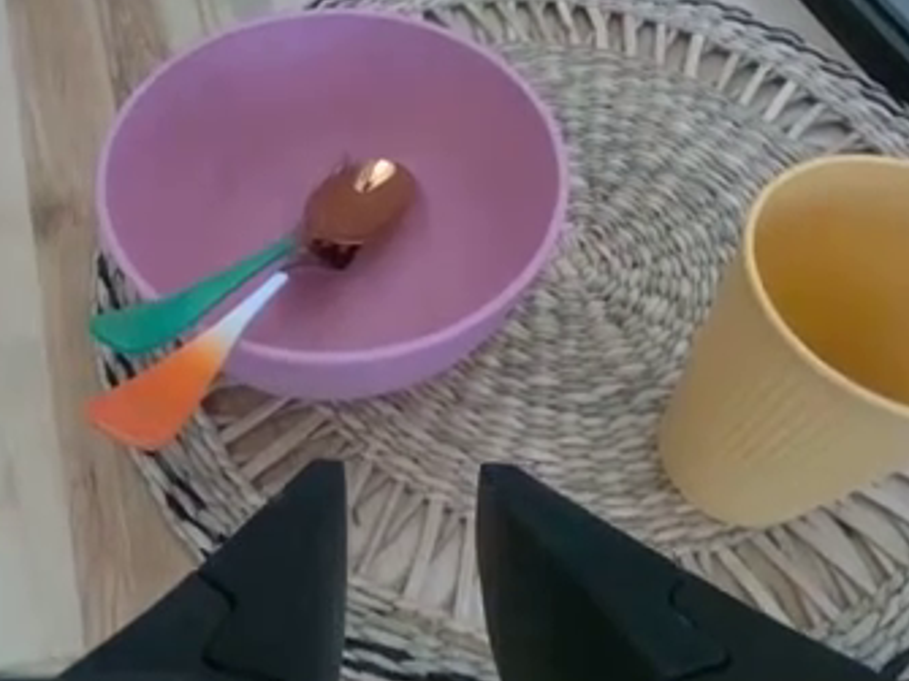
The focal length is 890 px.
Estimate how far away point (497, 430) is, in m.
0.310
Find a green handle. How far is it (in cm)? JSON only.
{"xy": [145, 326], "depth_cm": 24.1}
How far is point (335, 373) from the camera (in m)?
0.248
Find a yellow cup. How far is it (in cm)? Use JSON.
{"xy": [891, 337], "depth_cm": 25.9}
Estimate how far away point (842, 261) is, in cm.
25.8
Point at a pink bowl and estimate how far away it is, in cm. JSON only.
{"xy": [313, 88], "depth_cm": 33.5}
